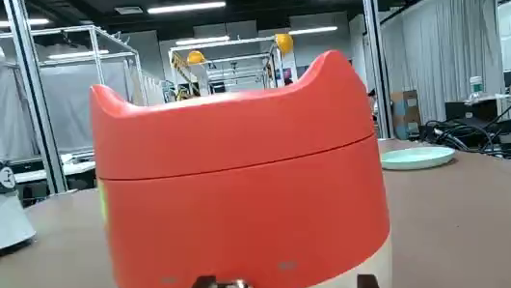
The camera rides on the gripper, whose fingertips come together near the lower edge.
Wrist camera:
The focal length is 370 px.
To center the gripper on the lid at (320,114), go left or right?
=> right
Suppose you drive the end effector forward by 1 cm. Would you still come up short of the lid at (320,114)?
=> yep
